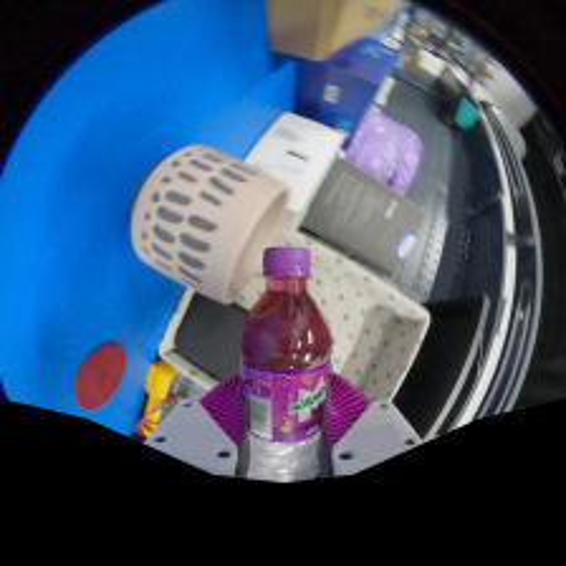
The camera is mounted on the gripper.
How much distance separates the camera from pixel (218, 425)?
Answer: 3.2 in
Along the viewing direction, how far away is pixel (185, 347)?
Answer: 10.7 in
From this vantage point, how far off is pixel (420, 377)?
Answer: 13.7 in
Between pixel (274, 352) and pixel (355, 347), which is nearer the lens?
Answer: Pixel (274, 352)
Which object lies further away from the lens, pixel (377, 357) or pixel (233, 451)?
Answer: Pixel (377, 357)
